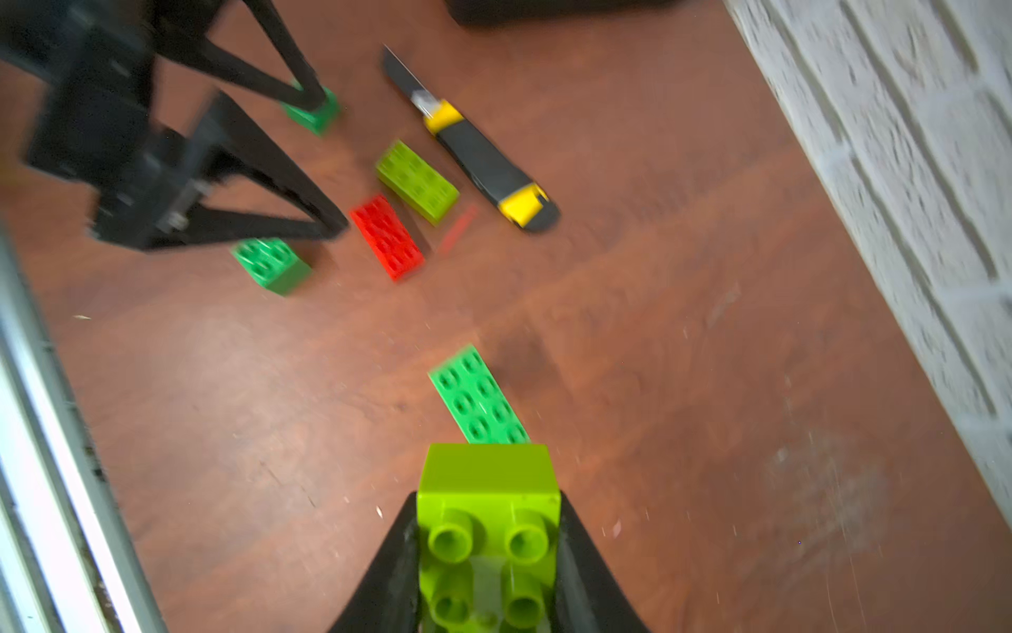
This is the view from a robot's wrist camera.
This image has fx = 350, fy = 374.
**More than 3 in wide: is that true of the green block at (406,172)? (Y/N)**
N.

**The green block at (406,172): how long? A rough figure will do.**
Around 3 in long.

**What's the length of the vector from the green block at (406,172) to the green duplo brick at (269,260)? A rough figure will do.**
I get 5 in.

